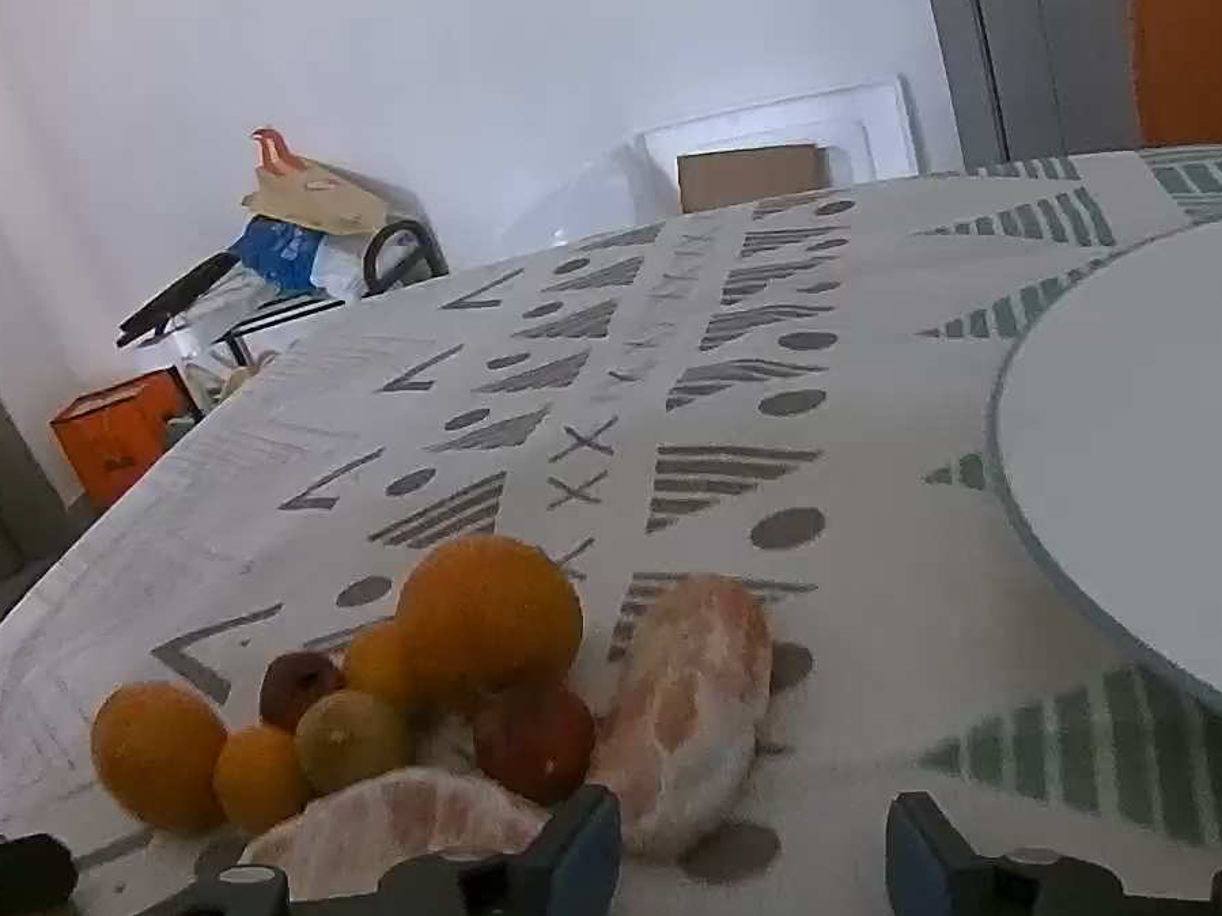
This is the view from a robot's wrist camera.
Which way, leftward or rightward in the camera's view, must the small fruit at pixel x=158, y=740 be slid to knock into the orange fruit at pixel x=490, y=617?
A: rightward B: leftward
A
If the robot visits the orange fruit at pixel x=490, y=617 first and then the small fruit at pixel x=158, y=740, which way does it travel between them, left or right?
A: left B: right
A
